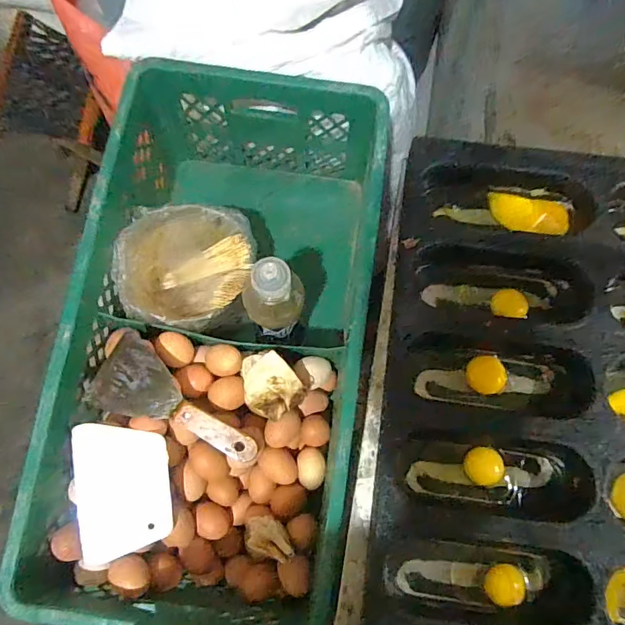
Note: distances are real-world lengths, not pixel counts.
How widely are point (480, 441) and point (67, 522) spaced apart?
0.464m

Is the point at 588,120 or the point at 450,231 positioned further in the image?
the point at 588,120

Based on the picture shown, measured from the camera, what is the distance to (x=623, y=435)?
424 mm

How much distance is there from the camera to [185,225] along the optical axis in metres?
0.640

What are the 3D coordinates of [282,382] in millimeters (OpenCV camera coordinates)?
(-34, 84, 526)

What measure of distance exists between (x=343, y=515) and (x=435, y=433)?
12.5 centimetres

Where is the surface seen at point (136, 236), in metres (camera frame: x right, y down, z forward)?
(-0.227, -0.092, 0.625)

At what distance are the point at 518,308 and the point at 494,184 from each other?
14.3 centimetres

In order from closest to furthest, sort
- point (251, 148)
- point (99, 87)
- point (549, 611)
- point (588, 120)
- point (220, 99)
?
1. point (549, 611)
2. point (588, 120)
3. point (220, 99)
4. point (251, 148)
5. point (99, 87)

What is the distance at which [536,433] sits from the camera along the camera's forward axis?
1.450 feet

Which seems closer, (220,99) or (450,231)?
(450,231)

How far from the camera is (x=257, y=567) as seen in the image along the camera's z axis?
523 millimetres

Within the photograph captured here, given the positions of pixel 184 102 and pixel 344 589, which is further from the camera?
pixel 184 102

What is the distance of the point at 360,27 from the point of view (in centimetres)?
67.6

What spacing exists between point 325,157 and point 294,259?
0.538 feet

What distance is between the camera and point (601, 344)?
0.448m

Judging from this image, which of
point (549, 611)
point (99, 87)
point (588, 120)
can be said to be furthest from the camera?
point (99, 87)

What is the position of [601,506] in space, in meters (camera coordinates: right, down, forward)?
(0.266, 0.179, 0.403)

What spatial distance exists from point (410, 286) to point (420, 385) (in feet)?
0.360

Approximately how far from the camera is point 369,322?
0.519 metres

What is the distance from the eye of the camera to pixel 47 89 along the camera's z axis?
3.826 ft

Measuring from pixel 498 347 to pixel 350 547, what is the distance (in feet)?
0.827

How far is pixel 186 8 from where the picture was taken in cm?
69.4
